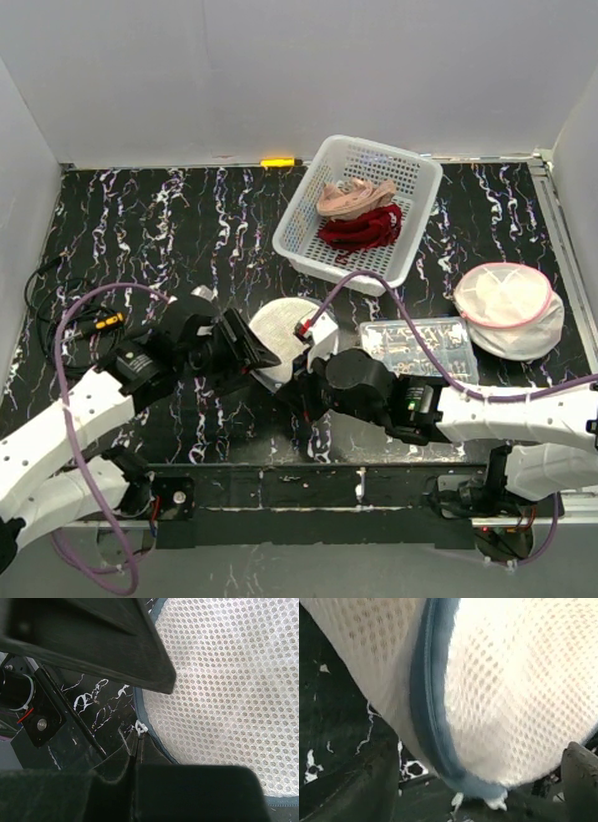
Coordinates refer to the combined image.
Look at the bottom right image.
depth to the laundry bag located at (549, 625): 161 mm.
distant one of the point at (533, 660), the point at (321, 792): The point at (533, 660).
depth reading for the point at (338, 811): 93 mm.
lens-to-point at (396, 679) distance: 120 mm.
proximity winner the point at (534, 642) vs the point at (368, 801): The point at (368, 801).
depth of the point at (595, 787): 104 mm.
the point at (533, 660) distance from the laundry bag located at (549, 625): 15 mm.
